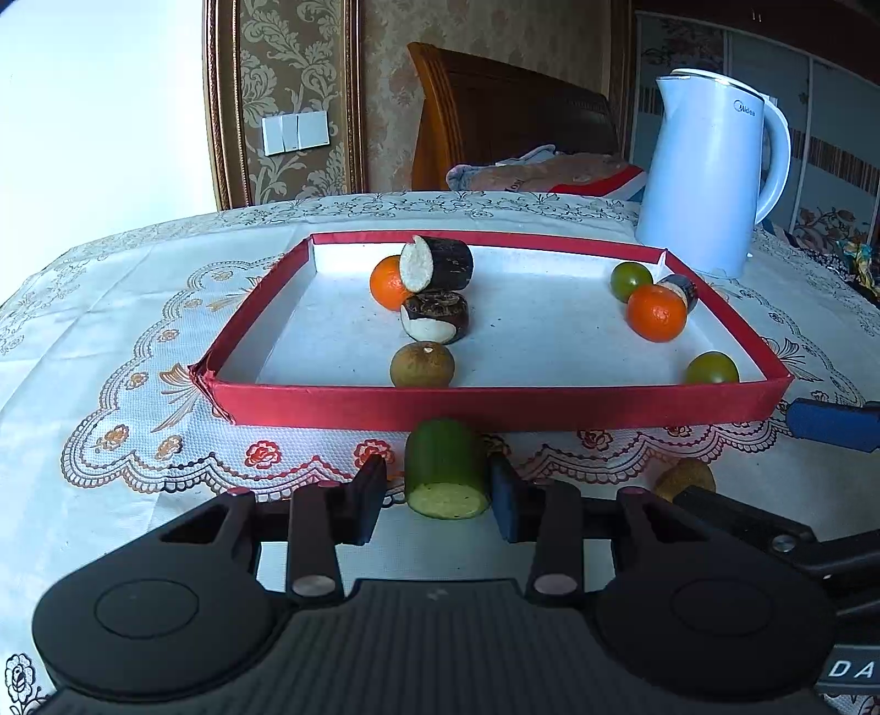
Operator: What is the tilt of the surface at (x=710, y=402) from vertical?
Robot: 9 degrees.
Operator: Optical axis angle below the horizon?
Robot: 36 degrees.
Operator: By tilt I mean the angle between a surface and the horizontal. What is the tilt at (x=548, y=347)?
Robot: 1 degree.
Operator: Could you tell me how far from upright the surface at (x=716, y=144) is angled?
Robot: 4 degrees.
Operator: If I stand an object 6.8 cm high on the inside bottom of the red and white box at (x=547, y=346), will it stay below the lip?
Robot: No.
